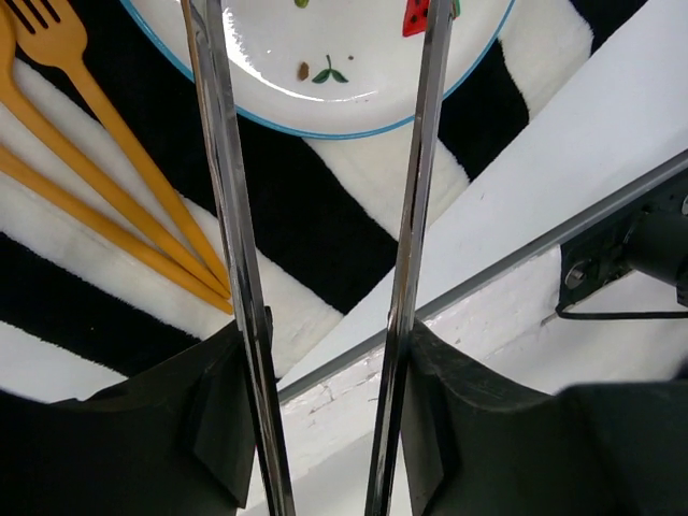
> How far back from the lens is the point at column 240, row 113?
17.7 cm
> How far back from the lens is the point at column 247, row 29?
17.6 cm
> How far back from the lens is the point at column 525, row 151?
30.0 cm
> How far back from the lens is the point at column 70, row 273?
18.3 cm
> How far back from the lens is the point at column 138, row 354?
21.4 cm
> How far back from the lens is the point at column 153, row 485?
6.1 cm
